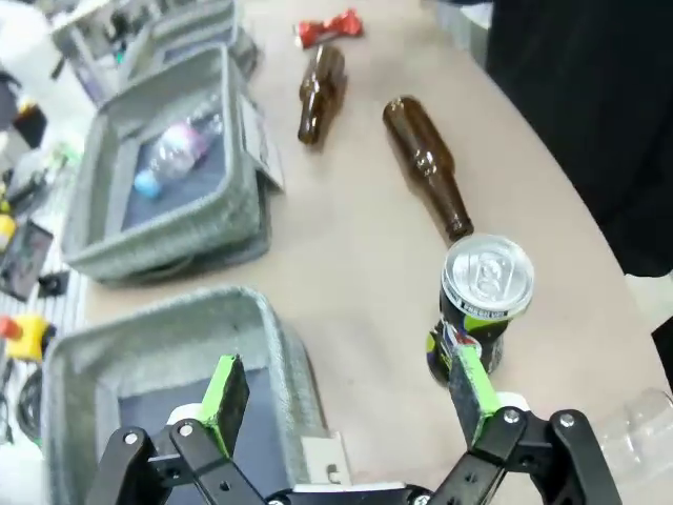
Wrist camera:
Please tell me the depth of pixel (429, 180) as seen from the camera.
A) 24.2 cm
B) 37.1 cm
B) 37.1 cm
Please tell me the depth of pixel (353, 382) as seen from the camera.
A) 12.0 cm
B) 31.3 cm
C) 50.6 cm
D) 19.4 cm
B) 31.3 cm
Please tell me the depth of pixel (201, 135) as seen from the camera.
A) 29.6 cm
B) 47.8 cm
B) 47.8 cm
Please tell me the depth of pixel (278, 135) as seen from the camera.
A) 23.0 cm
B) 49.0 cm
B) 49.0 cm
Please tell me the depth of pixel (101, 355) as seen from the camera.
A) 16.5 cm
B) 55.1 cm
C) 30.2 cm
C) 30.2 cm
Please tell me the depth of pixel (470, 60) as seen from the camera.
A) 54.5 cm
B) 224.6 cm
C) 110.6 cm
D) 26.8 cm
A) 54.5 cm
